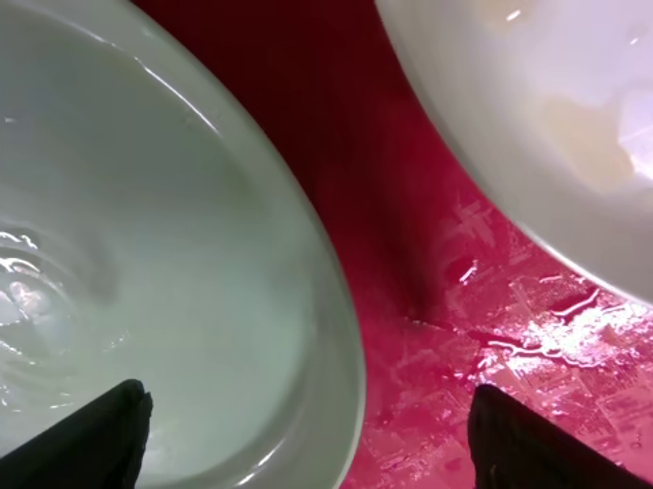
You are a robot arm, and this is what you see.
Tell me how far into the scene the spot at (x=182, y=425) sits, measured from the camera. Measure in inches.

Estimated at 5.3 inches.

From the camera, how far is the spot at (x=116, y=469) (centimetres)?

That's 8.0 centimetres.

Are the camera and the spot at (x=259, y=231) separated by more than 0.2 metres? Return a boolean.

False

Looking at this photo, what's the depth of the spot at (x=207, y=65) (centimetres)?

The spot at (x=207, y=65) sits about 8.8 centimetres away.

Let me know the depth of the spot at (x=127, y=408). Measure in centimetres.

8.4 centimetres.

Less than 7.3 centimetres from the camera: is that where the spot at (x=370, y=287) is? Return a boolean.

False

